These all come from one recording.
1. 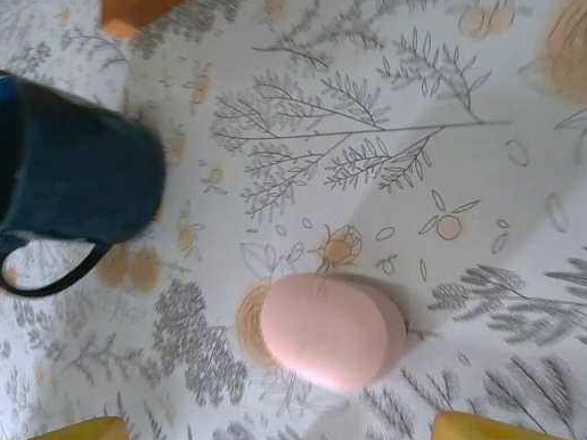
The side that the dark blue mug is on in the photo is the left.
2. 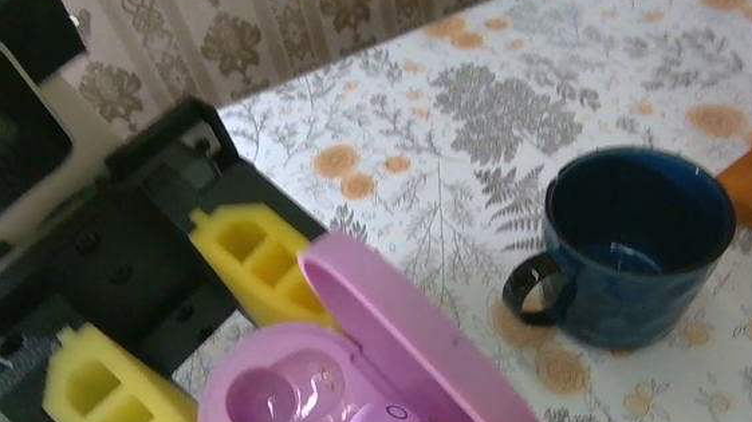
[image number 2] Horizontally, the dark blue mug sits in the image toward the right.
